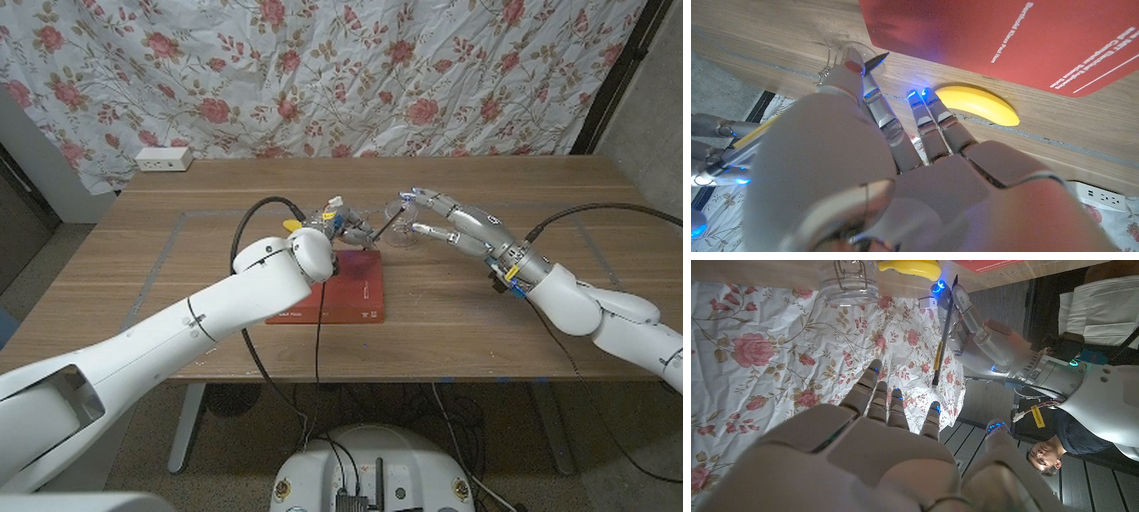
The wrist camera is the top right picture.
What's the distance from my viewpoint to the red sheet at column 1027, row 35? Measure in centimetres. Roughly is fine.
12 centimetres.
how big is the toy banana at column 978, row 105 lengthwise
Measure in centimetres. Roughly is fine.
14 centimetres end to end.
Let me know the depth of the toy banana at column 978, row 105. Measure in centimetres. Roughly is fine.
Around 25 centimetres.
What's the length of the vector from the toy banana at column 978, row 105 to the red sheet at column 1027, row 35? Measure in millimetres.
129 millimetres
